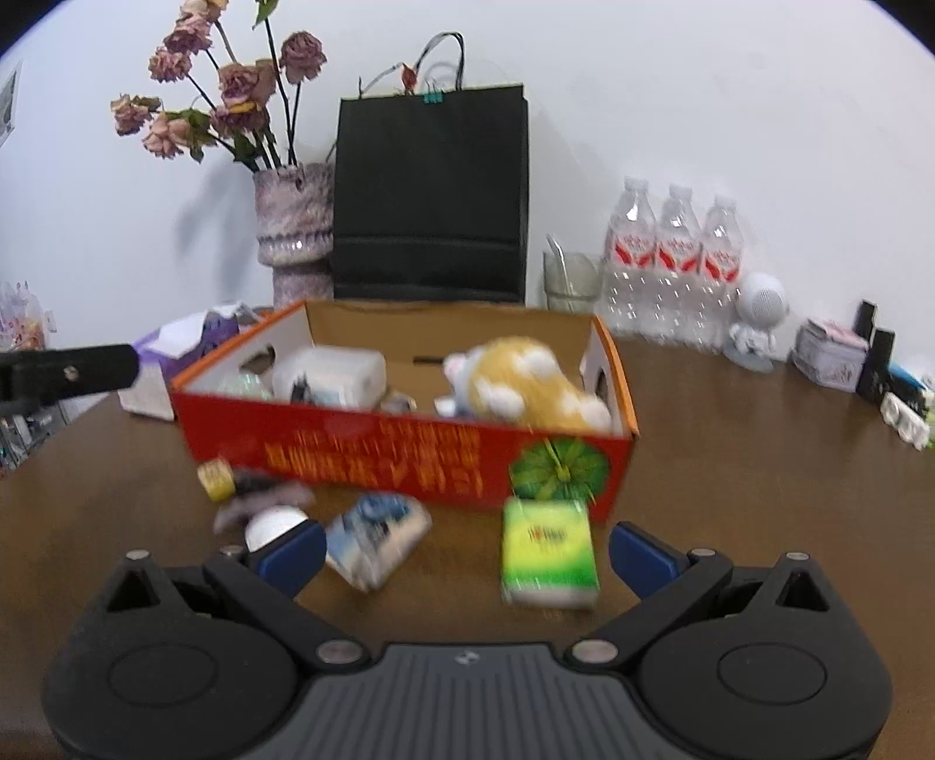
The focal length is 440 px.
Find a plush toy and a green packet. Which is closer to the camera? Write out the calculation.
Plush toy: at (514, 381), depth ≈ 26.5 cm
Green packet: at (550, 568), depth ≈ 21.5 cm
Compare the depths: 21.5 < 26.5
Closer to the camera: green packet
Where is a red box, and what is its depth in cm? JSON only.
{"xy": [468, 463], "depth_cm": 25.8}
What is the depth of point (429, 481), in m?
0.271
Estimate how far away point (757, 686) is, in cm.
4.1
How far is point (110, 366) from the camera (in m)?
0.131
